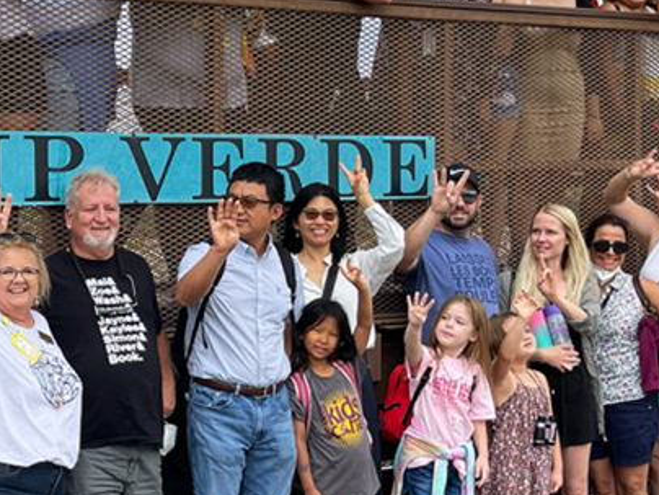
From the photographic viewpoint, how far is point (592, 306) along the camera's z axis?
19.4 ft

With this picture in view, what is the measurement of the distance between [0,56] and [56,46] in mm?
215

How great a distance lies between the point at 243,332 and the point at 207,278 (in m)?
0.26

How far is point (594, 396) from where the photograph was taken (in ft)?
19.3

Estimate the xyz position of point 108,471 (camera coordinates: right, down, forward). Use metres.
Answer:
(-0.73, 0.74, 4.62)

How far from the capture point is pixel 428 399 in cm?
550

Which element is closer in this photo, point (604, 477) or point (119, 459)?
point (119, 459)

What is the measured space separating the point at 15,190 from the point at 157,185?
0.57 metres

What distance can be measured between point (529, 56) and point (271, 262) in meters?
1.74

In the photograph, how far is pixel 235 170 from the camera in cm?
510

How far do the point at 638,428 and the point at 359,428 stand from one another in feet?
4.59

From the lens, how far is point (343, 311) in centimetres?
532

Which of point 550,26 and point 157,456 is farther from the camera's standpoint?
point 550,26

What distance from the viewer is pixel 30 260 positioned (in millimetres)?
4418

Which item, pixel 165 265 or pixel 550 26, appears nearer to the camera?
pixel 165 265

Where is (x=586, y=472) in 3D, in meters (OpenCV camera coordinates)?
(1.06, 0.93, 5.86)

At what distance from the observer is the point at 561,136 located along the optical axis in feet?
20.4

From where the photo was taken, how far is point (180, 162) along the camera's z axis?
519cm

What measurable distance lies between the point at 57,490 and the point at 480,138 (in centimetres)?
251

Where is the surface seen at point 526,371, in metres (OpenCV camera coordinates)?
(0.79, 0.50, 5.69)

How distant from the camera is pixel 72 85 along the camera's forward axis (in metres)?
4.96
